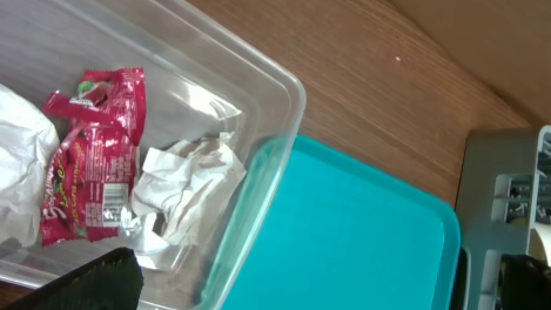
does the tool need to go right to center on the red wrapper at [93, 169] No.
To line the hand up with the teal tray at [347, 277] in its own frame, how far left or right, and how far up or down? Right: 2.6 centimetres / down: 25.1 centimetres.
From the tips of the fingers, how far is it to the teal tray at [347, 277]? Approx. 34.3 centimetres.
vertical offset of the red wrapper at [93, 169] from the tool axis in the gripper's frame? Down: 7.8 centimetres.
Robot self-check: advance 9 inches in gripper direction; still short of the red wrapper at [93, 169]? No.
